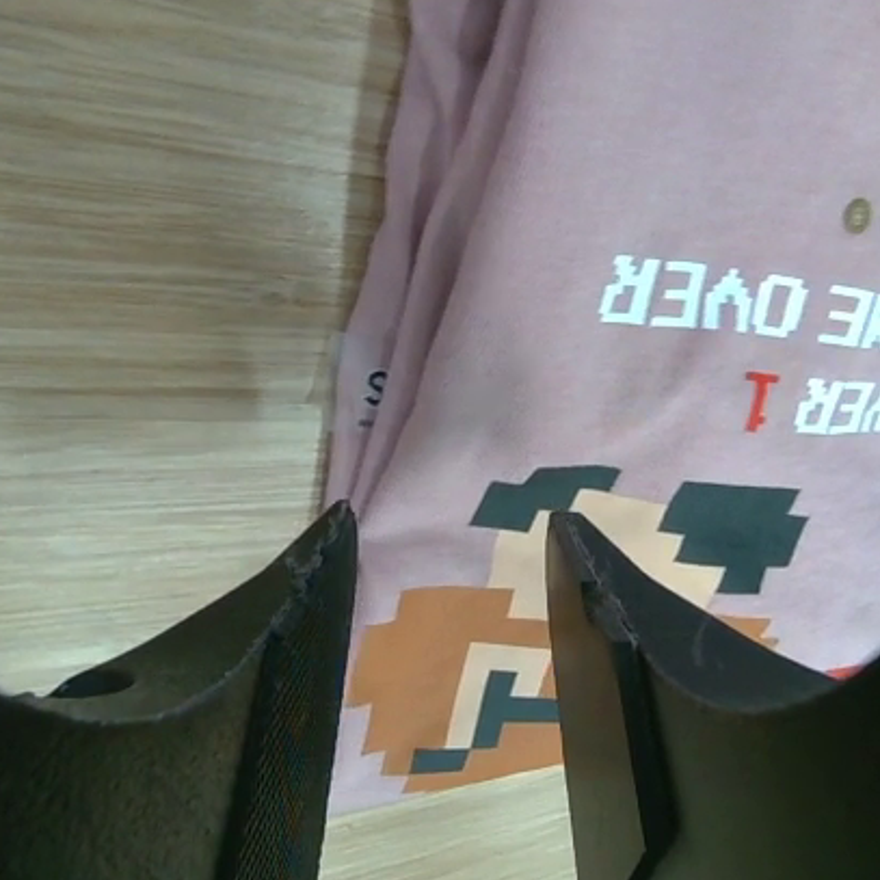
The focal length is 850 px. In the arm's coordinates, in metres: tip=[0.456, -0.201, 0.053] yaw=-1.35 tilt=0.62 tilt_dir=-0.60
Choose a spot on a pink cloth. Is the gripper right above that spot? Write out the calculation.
Pink cloth: at (768, 267)
Going straight down, the gripper lands at: (411, 476)
Offset right in the image ~ 0.075 m
Offset up in the image ~ 0.034 m
Image right, in the arm's axes = (cos(yaw), sin(yaw)) = (cos(-1.35), sin(-1.35)) = (0.219, -0.976)
Image up, in the arm's axes = (-sin(yaw), cos(yaw)) = (0.976, 0.219)
Move = offset right * image right + offset up * image up = 0.075 * (0.219, -0.976) + 0.034 * (0.976, 0.219) = (0.050, -0.066) m
Target = tip + move = (0.456, -0.201) + (0.050, -0.066) = (0.506, -0.267) m
Length of the move = sqrt(0.050**2 + (-0.066)**2) = 0.083 m
Lined up (within 0.02 m)? 0.083 >= 0.02, so no
